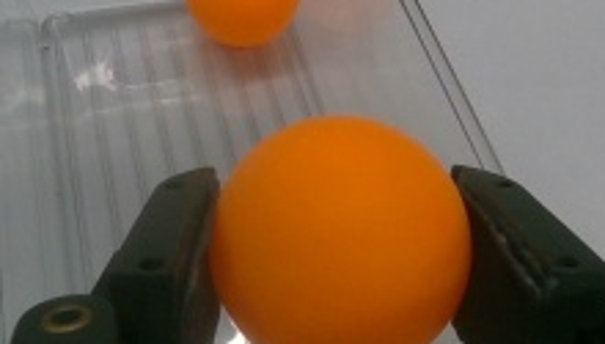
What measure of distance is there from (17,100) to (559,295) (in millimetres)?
184

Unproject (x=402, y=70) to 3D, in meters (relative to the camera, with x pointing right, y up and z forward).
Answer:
(0.038, 0.039, 0.230)

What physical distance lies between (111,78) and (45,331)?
0.156 metres

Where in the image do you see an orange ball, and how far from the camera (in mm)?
(339, 246), 77 mm

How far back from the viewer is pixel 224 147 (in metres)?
0.202

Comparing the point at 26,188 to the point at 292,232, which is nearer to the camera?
the point at 292,232

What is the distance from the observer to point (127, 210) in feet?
0.609

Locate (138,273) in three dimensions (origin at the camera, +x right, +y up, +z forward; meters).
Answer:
(-0.020, -0.012, 0.071)

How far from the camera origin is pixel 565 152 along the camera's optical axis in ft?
0.727

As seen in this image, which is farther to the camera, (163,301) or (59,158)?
(59,158)

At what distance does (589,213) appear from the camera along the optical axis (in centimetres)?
21.0

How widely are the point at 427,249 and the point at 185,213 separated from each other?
34 mm

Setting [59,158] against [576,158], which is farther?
[576,158]

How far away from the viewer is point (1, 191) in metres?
0.182

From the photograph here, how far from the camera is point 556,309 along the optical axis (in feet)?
0.228

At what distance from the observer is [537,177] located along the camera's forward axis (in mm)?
214

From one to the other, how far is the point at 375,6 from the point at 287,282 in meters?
0.186

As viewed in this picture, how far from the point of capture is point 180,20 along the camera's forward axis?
224 mm
